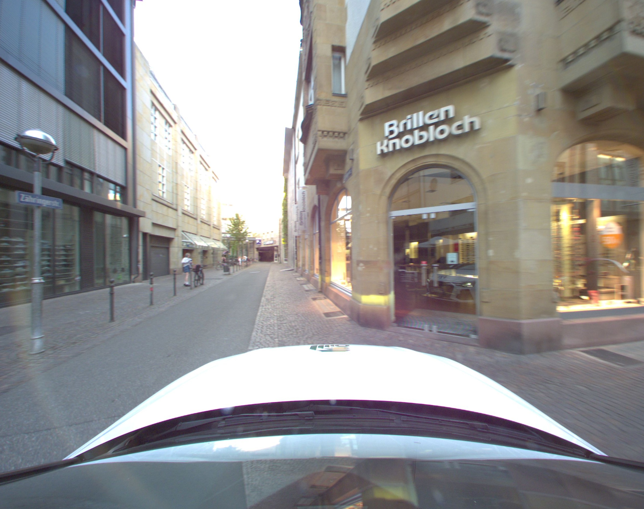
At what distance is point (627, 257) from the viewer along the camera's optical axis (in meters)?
5.28

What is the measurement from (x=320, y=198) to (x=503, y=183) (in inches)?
255

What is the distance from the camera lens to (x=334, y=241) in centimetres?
882

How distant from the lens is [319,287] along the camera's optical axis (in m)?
9.19

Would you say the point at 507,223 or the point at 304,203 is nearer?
the point at 507,223

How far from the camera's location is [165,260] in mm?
19982

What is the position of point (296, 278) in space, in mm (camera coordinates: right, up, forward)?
(-1873, -1559, 15161)

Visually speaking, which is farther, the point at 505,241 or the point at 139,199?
the point at 139,199

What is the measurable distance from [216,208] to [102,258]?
23.0 metres

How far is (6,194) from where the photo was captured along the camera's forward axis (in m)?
7.88

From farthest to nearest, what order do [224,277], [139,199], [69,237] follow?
[224,277] → [139,199] → [69,237]

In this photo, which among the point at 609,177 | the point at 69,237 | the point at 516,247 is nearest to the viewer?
the point at 516,247

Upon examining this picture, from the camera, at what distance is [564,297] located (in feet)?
17.0

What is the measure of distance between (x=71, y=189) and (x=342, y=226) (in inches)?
401

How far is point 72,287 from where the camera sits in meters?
10.3

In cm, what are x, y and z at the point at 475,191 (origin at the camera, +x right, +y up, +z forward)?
(243, 99, 392)

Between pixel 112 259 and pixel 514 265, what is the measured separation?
1806 centimetres

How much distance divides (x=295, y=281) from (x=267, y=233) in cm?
3788

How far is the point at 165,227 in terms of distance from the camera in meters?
18.8

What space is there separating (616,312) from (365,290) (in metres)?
4.34

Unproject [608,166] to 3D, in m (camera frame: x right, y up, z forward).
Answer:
(6.52, 1.97, 5.57)

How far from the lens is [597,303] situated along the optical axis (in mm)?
4393
